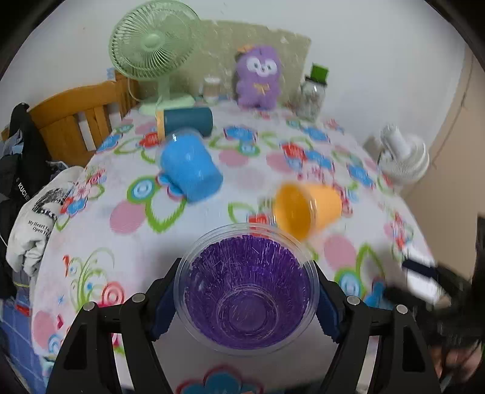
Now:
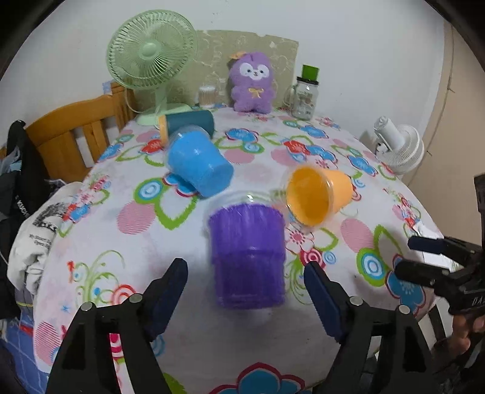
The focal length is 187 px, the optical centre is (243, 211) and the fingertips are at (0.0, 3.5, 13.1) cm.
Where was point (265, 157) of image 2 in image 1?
[260, 161]
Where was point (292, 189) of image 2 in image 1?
[279, 202]
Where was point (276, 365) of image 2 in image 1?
[242, 368]
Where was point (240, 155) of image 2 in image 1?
[234, 157]
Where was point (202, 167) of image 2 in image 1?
[192, 174]
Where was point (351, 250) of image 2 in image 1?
[330, 268]
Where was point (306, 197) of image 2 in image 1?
[292, 211]
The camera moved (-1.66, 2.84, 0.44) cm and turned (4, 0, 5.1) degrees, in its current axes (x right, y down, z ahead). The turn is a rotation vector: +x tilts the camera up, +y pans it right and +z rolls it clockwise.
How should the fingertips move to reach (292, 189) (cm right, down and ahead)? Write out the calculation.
Match in image 1: (279, 202)
Lens distortion: small
Without the rotation = (279, 202) rotated by (-4, 0, -5.1) degrees = (279, 212)
Parallax in y = 212 - 189 = 23 px
Pixels from centre = 212 - 211 = 1 px
Depth = (focal length × move down - pixels from centre × move ahead) / parallax = (187 × 2.84 - 1 × 0.44) / 23 = (531.08 - 0.44) / 23 = 530.64 / 23 = 23.1 cm
Right of the camera ≈ 6.2 cm
Down from the camera ≈ -2.8 cm
Offset = (right, down, depth) - fingertips = (6.2, -2.8, 23.1) - (0.0, 3.5, 13.1) = (6.2, -6.3, 10.0) cm
Between the fingers? no
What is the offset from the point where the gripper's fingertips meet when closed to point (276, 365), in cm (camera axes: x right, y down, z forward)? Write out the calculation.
Match in image 1: (242, 368)
Lens distortion: too large to triangulate
Estimated depth ≈ 11.2 cm
Right of the camera ≈ 2.7 cm
Down from the camera ≈ 12.6 cm
Offset = (right, down, depth) - fingertips = (2.7, 12.6, 11.2) - (0.0, 3.5, 13.1) = (2.7, 9.1, -1.9) cm
Between the fingers? no
